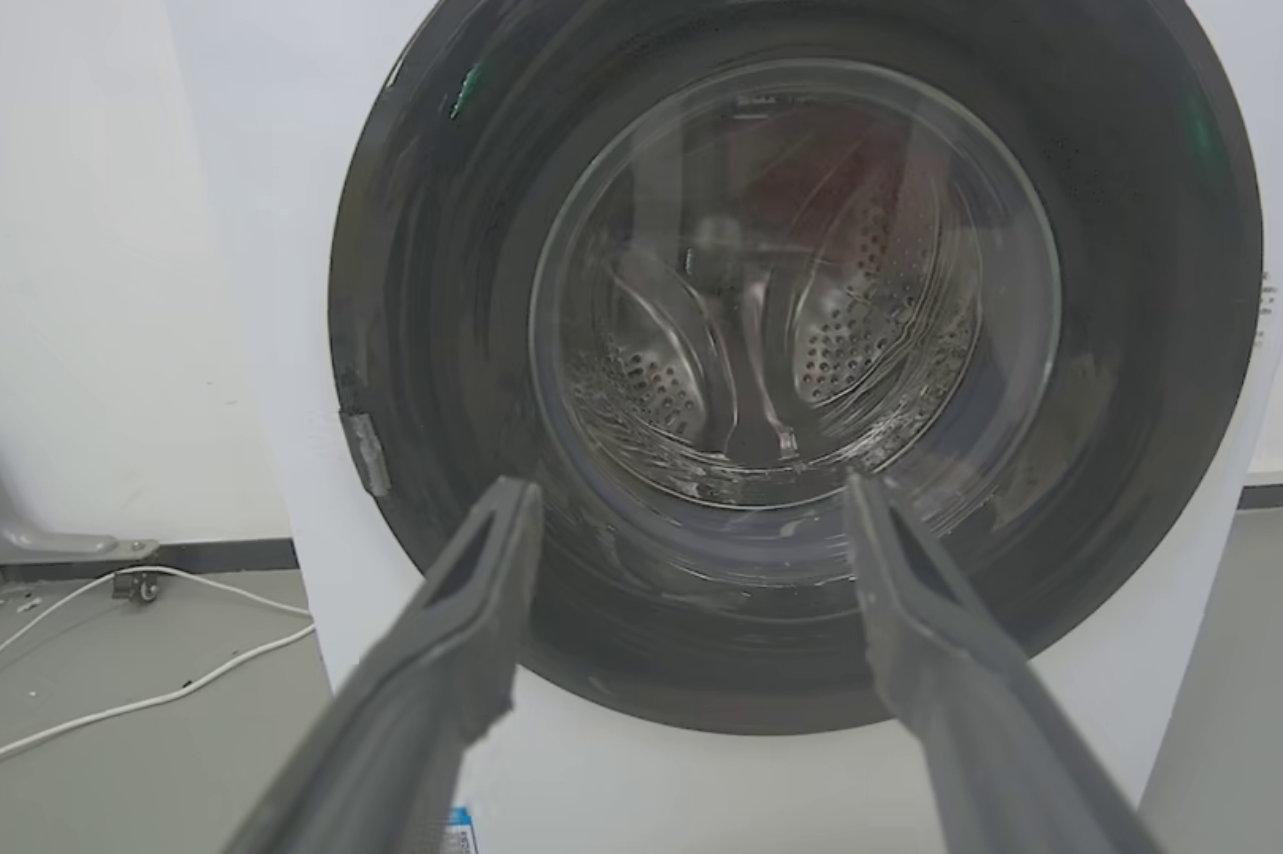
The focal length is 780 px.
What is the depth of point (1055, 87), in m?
0.37
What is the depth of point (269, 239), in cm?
39.6
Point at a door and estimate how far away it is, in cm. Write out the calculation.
Position in the image: (1125, 301)
Edges: (328, 320), (1255, 320)
Size in pixels = 1255 - 328 = 927 px
Real size ~ 48.7 cm
Depth = focal length * real size / size in pixels = 780 * 48.7 / 927 = 41.0 cm
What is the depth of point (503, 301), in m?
0.42
